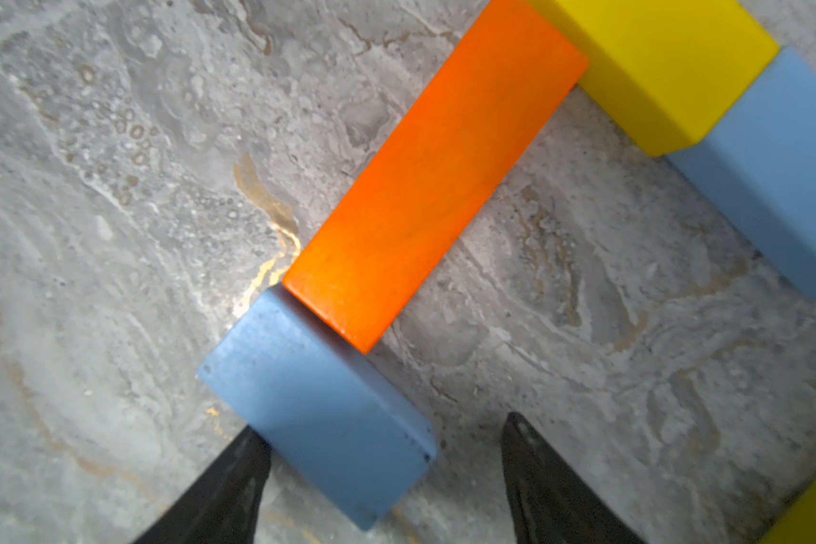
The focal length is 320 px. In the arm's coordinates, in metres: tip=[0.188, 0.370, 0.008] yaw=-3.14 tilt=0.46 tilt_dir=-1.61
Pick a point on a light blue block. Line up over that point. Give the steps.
Light blue block: pixel (323, 407)
Where the gripper would land: (393, 435)
Gap right in the picture ~ -0.019 m
Gap up in the picture ~ 0.013 m
Picture right, in the arm's axes = (cos(yaw), sin(yaw)) = (cos(-3.14), sin(-3.14)) = (-1.000, -0.002)
Picture up, in the arm's axes = (-sin(yaw), cos(yaw)) = (0.002, -1.000)
Move = gap right * picture right + gap up * picture up = -0.019 * (-1.000, -0.002) + 0.013 * (0.002, -1.000) = (0.019, -0.013) m
Goal = tip + move = (0.188, 0.370) + (0.019, -0.013) = (0.207, 0.357) m
Distance to move = sqrt(0.019**2 + (-0.013)**2) = 0.023 m
Lined up before moving (within 0.02 m)? 0.023 >= 0.02, so no
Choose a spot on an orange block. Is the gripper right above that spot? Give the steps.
Orange block: pixel (432, 169)
Where the gripper would land: (393, 435)
Gap right in the picture ~ 0.008 m
Gap up in the picture ~ 0.070 m
Picture right, in the arm's axes = (cos(yaw), sin(yaw)) = (cos(-3.14), sin(-3.14)) = (-1.000, -0.002)
Picture up, in the arm's axes = (-sin(yaw), cos(yaw)) = (0.002, -1.000)
Move = gap right * picture right + gap up * picture up = 0.008 * (-1.000, -0.002) + 0.070 * (0.002, -1.000) = (-0.008, -0.070) m
Goal = tip + move = (0.188, 0.370) + (-0.008, -0.070) = (0.180, 0.300) m
Distance to move = sqrt((-0.008)**2 + (-0.070)**2) = 0.070 m
Lined up (within 0.02 m)? 0.070 >= 0.02, so no
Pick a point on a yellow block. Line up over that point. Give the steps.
Yellow block: pixel (655, 54)
Where the gripper would land: (393, 435)
Gap right in the picture ~ 0.063 m
Gap up in the picture ~ 0.097 m
Picture right, in the arm's axes = (cos(yaw), sin(yaw)) = (cos(-3.14), sin(-3.14)) = (-1.000, -0.002)
Picture up, in the arm's axes = (-sin(yaw), cos(yaw)) = (0.002, -1.000)
Move = gap right * picture right + gap up * picture up = 0.063 * (-1.000, -0.002) + 0.097 * (0.002, -1.000) = (-0.063, -0.097) m
Goal = tip + move = (0.188, 0.370) + (-0.063, -0.097) = (0.125, 0.273) m
Distance to move = sqrt((-0.063)**2 + (-0.097)**2) = 0.116 m
Lined up before moving (within 0.02 m)? 0.116 >= 0.02, so no
